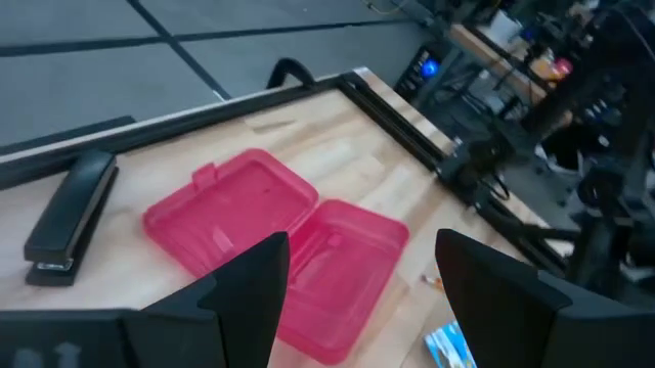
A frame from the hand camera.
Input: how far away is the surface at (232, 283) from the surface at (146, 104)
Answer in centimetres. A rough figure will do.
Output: 184cm
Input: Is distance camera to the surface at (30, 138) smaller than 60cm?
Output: no
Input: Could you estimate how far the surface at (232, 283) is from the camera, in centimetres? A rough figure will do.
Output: 7cm
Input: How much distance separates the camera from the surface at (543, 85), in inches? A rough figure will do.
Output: 69in
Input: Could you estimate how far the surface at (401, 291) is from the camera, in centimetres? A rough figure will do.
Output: 49cm
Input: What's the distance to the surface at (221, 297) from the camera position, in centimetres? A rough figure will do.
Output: 6cm
